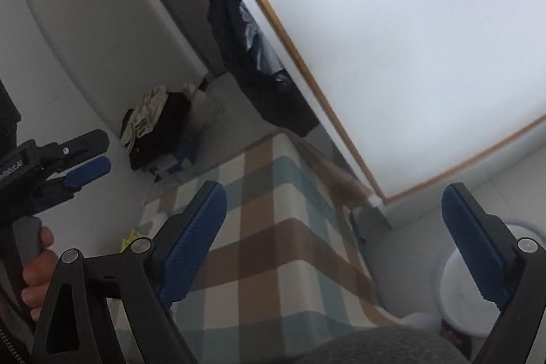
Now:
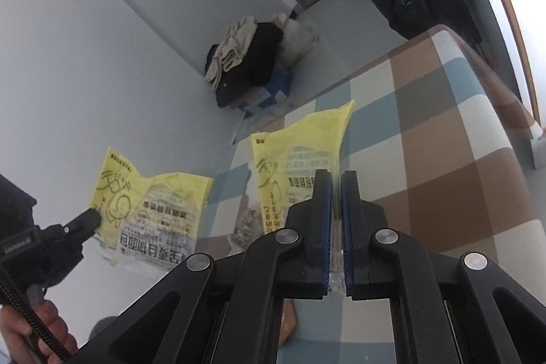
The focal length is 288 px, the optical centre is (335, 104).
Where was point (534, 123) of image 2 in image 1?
[372, 195]
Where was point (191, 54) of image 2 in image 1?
[109, 116]
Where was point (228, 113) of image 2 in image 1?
[140, 176]
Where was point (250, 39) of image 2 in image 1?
[161, 109]
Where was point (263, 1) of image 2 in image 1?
[177, 68]
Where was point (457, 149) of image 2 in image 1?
[267, 217]
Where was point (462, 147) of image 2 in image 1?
[270, 215]
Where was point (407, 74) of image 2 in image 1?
[252, 165]
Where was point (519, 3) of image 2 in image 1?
[340, 111]
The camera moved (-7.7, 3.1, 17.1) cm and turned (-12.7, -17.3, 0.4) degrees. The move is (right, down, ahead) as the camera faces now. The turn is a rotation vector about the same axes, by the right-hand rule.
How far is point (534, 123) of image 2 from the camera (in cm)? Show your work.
Same point in image 1: (372, 195)
Lens distortion: too large to triangulate
Depth ≈ 39.7 cm
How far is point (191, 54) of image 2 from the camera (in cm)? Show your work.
Same point in image 1: (109, 116)
Lens distortion: too large to triangulate
Depth ≈ 147.9 cm
